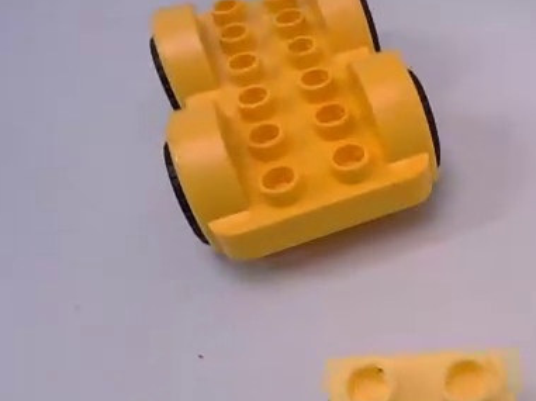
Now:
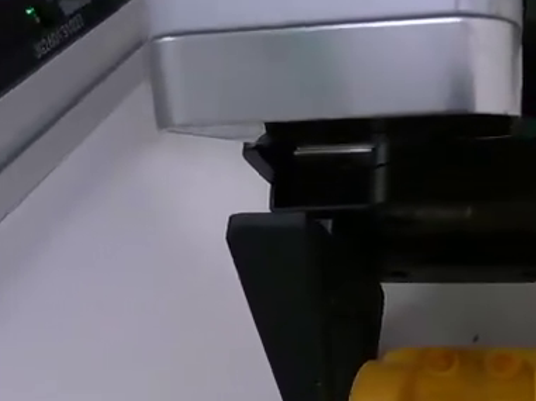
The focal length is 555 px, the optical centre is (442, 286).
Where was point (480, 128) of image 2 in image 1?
out of view
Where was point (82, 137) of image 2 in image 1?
out of view
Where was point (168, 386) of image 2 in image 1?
out of view
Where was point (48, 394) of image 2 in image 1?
out of view
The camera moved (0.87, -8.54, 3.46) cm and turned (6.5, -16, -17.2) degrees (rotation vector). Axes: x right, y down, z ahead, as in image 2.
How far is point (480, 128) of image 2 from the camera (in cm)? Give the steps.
Match in image 1: out of view, so can't triangulate
Depth by eye ~ 11.0 cm
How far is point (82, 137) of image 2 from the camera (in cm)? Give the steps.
Match in image 1: out of view, so can't triangulate
Depth by eye ~ 29.3 cm
